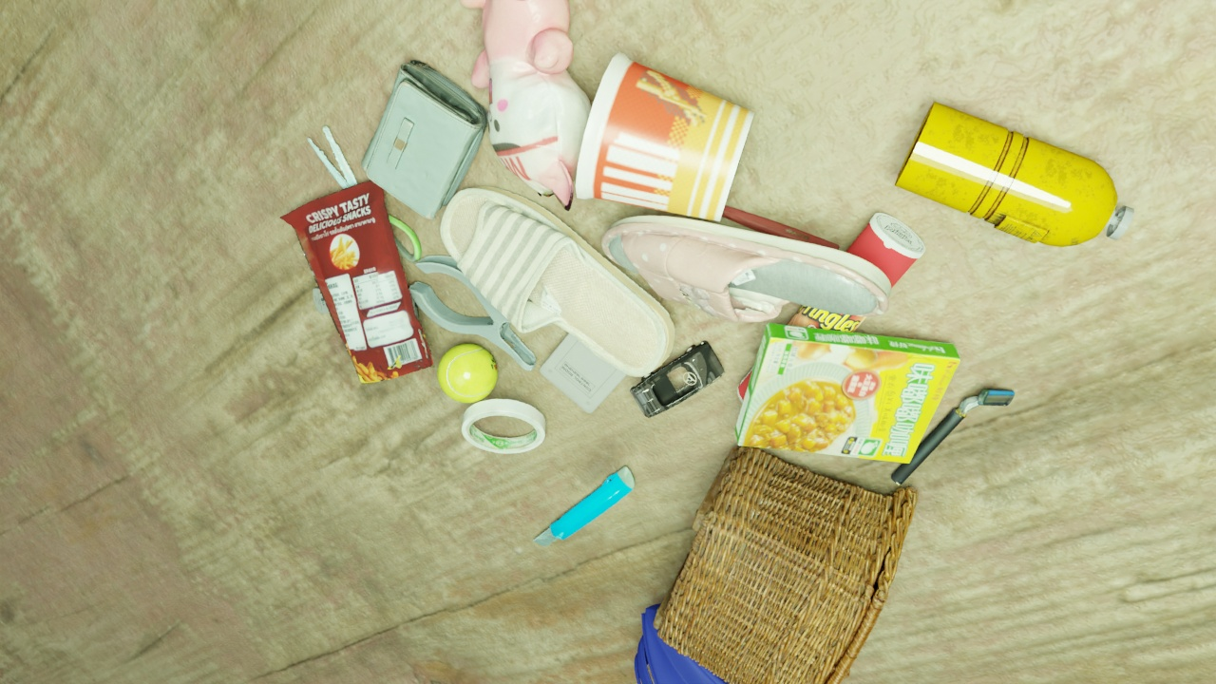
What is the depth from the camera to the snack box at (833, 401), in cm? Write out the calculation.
Opposite edges: (749, 383), (940, 403)
Physical size parallel to the image plane ≈ 17.3 cm
Apparent size = √((940 − 749)² + (403 − 383)²) = 192 px
Focal length ≈ 870 px
Distance from the camera = focal length × physical size / apparent size = 870 × 17.3 / 192 = 78.4 cm
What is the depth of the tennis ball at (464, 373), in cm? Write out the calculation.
Opposite edges: (437, 373), (498, 373)
Physical size parallel to the image plane ≈ 6.7 cm
Apparent size = 498 − 437 = 61 px
Distance from the camera = focal length × physical size / apparent size = 870 × 6.7 / 61 = 95.6 cm
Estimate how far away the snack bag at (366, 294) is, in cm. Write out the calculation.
Opposite edges: (328, 194), (389, 379)
Physical size parallel to the image plane ≈ 21.1 cm
Apparent size = √((389 − 328)² + (379 − 194)²) = 195 px
Distance from the camera = focal length × physical size / apparent size = 870 × 21.1 / 195 = 94.1 cm
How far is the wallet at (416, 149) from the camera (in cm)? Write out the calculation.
Opposite edges: (451, 80), (393, 197)
Physical size parallel to the image plane ≈ 12.8 cm
Apparent size = √((451 − 393)² + (197 − 80)²) = 131 px
Distance from the camera = focal length × physical size / apparent size = 870 × 12.8 / 131 = 85.0 cm
